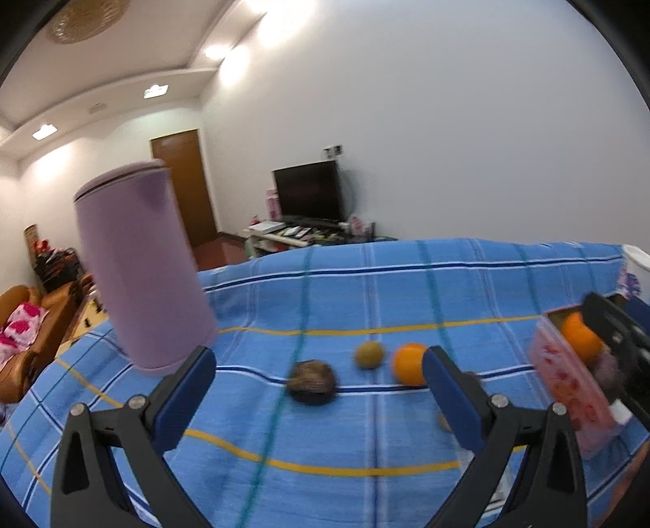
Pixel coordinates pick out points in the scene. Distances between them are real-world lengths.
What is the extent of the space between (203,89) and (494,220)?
451.9cm

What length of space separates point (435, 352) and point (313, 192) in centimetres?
185.0

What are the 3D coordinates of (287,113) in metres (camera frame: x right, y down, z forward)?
(-0.278, -1.473, 1.866)

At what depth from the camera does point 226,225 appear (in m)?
3.955

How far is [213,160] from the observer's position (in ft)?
11.420

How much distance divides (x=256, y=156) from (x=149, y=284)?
2.708 m

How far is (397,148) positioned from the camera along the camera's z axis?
1300 millimetres

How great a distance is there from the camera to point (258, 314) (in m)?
0.319

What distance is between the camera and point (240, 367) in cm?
22.5

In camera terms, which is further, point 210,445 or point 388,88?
point 388,88

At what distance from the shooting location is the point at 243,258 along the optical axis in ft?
10.005

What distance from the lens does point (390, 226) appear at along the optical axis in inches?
61.98

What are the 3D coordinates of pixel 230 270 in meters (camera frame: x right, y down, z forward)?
(-0.135, -0.012, 0.368)

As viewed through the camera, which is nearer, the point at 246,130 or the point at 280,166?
the point at 280,166

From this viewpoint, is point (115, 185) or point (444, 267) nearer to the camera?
point (115, 185)

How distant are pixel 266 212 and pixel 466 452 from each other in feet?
9.431

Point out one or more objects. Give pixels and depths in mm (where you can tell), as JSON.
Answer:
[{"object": "pink tin", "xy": [564, 382]}, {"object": "orange", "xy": [408, 364], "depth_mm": 186}, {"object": "small greenish-brown fruit", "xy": [368, 354], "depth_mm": 217}, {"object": "dark brown fruit", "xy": [310, 382], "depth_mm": 189}, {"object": "tall lilac cylinder", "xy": [142, 268], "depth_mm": 203}]

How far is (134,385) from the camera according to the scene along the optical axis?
21.4cm
